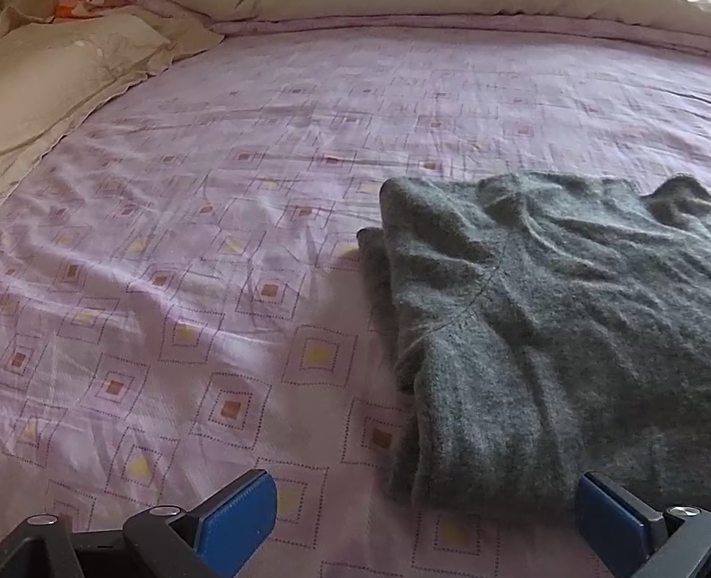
Give the depth of the surface at x=673, y=307 relative to the camera. 24.3 cm
The surface at x=398, y=258 vs the surface at x=284, y=540: how much deeper into the scene is the first? 6.9 cm
What distance separates the surface at x=667, y=440 from the camera? 20.1 cm
Which is nearer to us in this shot, the surface at x=229, y=510 or the surface at x=454, y=385? the surface at x=229, y=510
Say the depth of the surface at x=4, y=375. 30.6 cm
If you stretched a string from the surface at x=4, y=375 straight to the surface at x=454, y=385, how long would it be? 28.0 cm
